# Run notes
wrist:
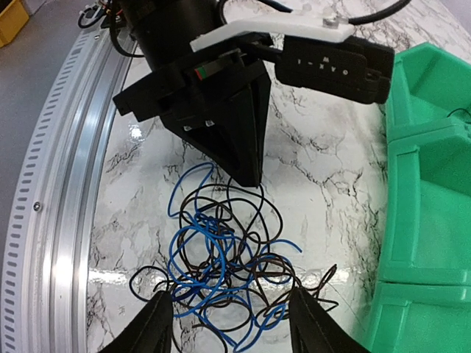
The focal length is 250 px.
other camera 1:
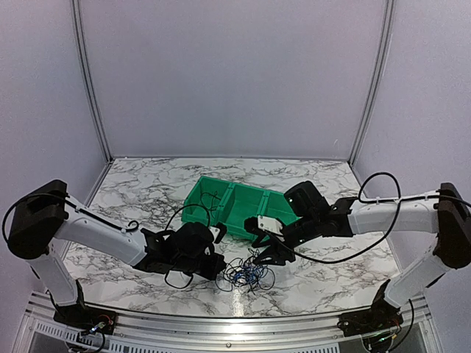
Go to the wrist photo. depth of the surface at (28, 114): 28 centimeters
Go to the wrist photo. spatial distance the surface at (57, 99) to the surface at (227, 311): 33 centimeters
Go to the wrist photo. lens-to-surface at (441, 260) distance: 17 centimeters
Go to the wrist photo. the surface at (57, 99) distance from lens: 28 centimeters
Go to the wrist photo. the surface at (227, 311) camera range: 18 centimeters
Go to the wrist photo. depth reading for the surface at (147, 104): 13 centimeters
